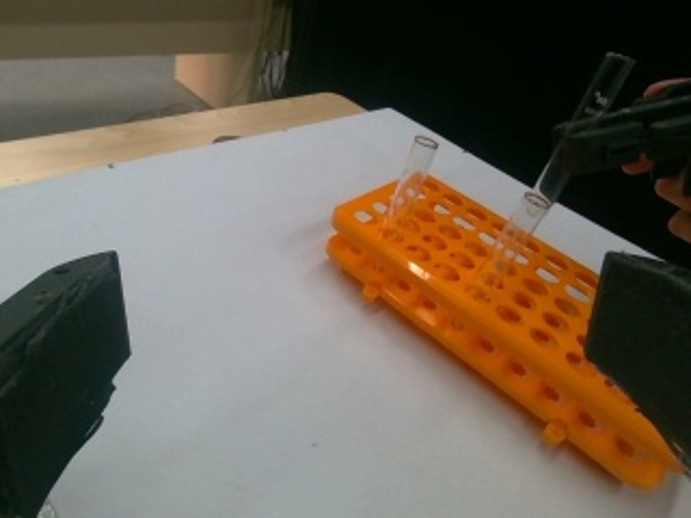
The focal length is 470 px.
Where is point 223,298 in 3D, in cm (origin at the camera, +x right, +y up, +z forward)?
(-8.0, -2.6, 30.2)

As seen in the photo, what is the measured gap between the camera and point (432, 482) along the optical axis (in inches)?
9.70

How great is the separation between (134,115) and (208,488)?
1.946 meters

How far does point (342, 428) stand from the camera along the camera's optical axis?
0.835 ft

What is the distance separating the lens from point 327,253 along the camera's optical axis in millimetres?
344

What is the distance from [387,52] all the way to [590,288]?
1205 millimetres

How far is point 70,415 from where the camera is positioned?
0.221 ft

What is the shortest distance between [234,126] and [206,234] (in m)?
0.236

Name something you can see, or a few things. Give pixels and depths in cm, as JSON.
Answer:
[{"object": "held tube", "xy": [597, 102], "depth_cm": 28.4}]

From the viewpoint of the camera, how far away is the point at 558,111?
3.503 ft

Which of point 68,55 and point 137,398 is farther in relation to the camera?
point 68,55

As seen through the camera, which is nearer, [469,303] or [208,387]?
[208,387]

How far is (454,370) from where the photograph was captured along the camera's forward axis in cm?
31.0

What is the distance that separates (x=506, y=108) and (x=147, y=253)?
1048 mm

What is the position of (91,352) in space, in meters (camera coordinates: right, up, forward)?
(-0.041, -0.015, 0.073)

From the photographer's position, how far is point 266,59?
181.6cm

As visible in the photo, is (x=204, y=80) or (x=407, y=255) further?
(x=204, y=80)

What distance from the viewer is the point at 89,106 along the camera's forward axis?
1.814 meters
